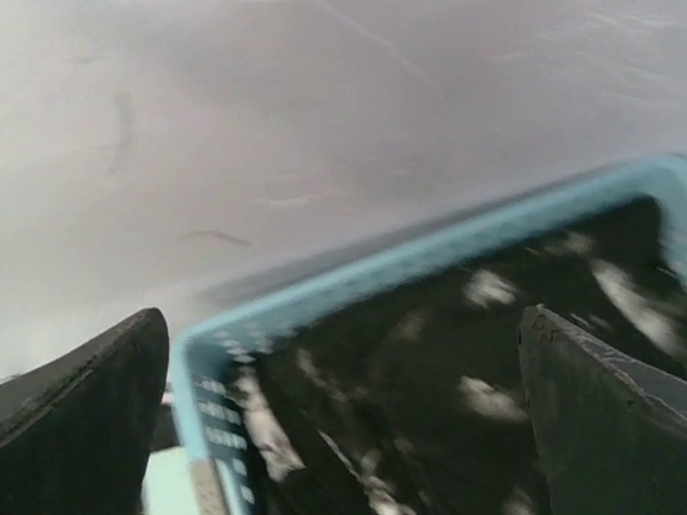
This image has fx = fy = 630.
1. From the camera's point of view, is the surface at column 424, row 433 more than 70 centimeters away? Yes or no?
No.
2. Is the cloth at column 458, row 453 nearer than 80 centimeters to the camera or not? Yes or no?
Yes.
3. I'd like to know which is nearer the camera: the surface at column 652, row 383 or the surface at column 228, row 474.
surface at column 652, row 383
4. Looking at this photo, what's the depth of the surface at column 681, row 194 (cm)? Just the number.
34.7
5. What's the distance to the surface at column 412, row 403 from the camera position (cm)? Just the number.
33.8
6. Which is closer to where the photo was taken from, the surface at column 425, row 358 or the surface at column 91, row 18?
surface at column 91, row 18
